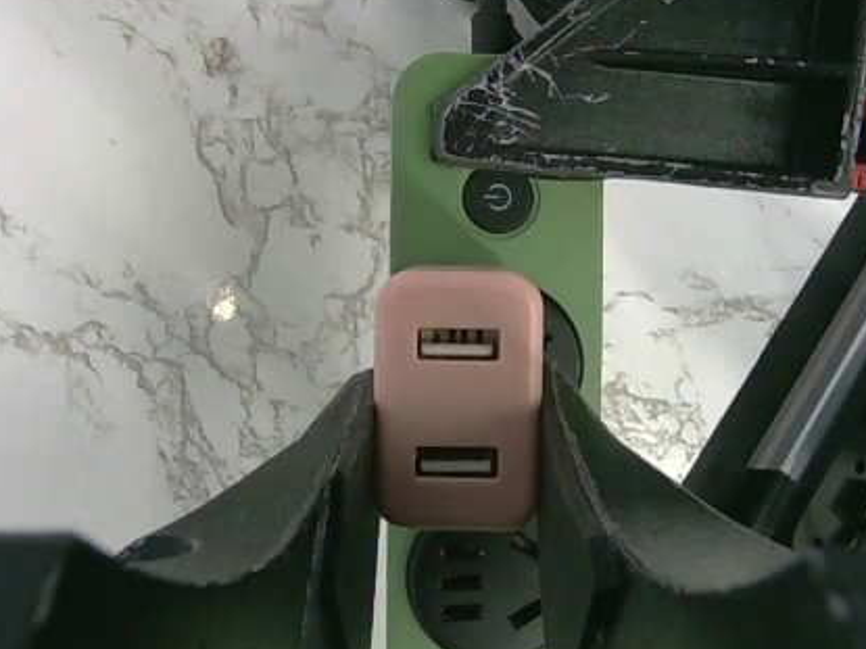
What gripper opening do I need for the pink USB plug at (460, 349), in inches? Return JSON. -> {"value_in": 1.0}
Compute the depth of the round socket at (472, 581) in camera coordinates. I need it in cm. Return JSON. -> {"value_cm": 16.8}
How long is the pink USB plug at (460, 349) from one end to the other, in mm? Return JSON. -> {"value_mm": 39}
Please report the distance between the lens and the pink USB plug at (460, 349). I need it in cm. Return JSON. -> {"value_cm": 12.4}
